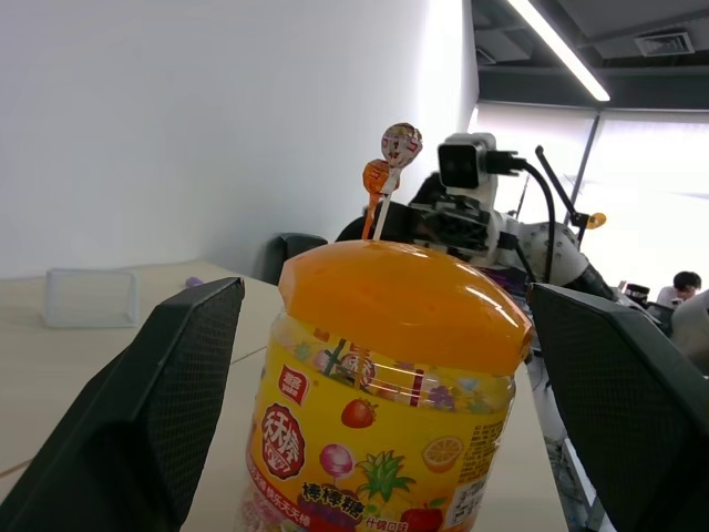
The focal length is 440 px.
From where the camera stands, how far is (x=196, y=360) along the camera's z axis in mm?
73

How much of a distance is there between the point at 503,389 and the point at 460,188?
9.65 inches

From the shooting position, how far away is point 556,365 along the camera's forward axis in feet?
0.292

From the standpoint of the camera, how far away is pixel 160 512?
0.065 m

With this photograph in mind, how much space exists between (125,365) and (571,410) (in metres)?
0.077

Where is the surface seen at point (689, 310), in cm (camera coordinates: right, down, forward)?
(32.6, 3.9, 41.9)

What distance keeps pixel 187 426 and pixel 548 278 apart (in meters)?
0.425

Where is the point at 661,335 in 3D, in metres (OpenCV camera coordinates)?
(0.049, 0.010, 0.069)

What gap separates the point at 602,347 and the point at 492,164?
0.344m

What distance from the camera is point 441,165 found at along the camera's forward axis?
15.56 inches

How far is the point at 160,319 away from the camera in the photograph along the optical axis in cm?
7.2

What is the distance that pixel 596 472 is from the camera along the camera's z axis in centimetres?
7.4

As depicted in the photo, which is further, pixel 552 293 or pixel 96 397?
pixel 552 293

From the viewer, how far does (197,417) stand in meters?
0.073

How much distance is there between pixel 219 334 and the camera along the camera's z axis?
0.087 metres

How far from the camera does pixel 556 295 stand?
9.1 centimetres

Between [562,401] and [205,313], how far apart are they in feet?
0.231

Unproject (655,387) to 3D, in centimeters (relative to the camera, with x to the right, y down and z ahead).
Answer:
(4.3, 1.7, 6.2)
